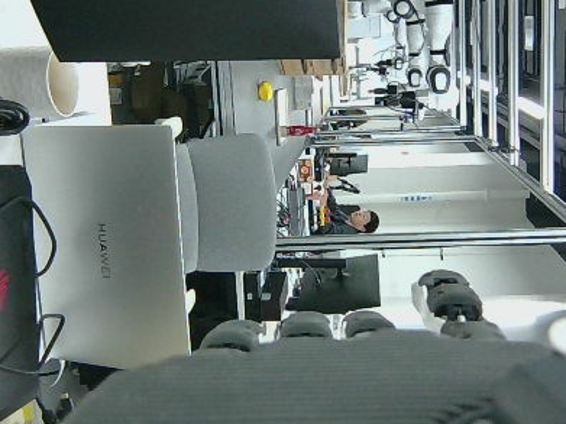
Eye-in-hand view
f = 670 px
the spot at pixel (99,41) range from camera = 75.5 centimeters
the spot at pixel (446,408) range from camera = 8.5 centimeters
the spot at pixel (135,356) range from camera = 87.2 centimeters
the spot at pixel (64,194) range from camera = 83.5 centimeters
the spot at pixel (55,258) range from camera = 85.7 centimeters
the spot at pixel (275,353) range from camera = 10.2 centimeters
